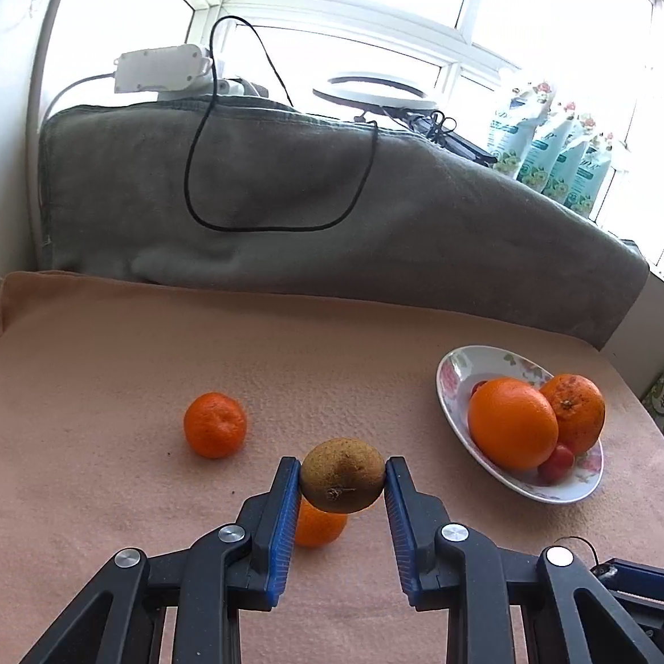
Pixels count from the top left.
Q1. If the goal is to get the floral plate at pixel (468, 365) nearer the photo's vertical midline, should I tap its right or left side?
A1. right

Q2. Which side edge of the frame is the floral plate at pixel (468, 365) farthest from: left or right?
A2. left

